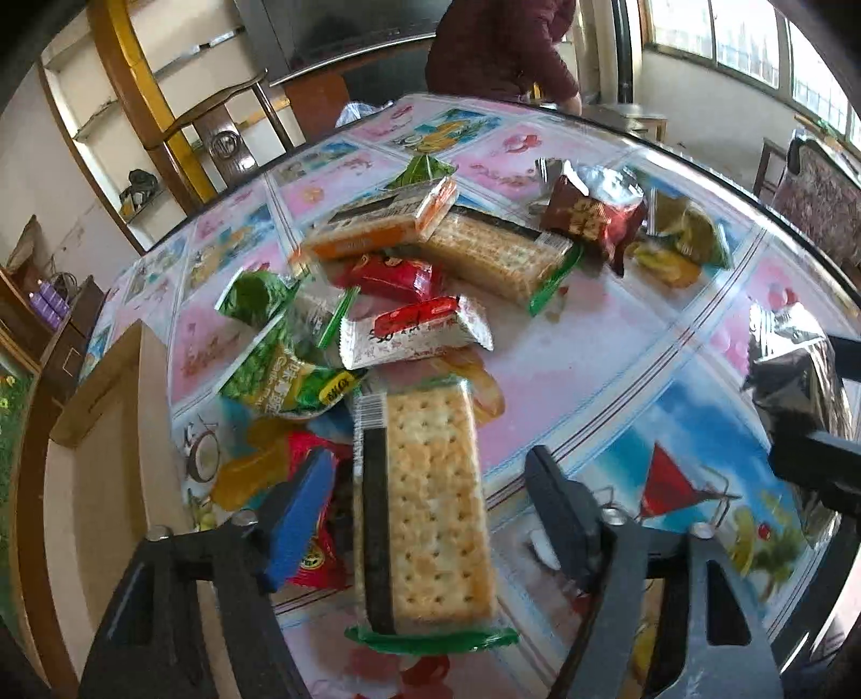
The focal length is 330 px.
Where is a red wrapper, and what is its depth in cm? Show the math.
Location: (381, 275)
Opposite edges: (387, 298), (396, 257)
Size in the image = sqrt((396 - 387)**2 + (298 - 257)**2) = 42 px
True size ~ 2.5 cm
Distance = focal length * true size / size in the image = 330 * 2.5 / 42 = 19.6 cm
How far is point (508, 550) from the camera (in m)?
0.106
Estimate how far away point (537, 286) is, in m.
0.156
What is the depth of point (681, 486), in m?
0.099
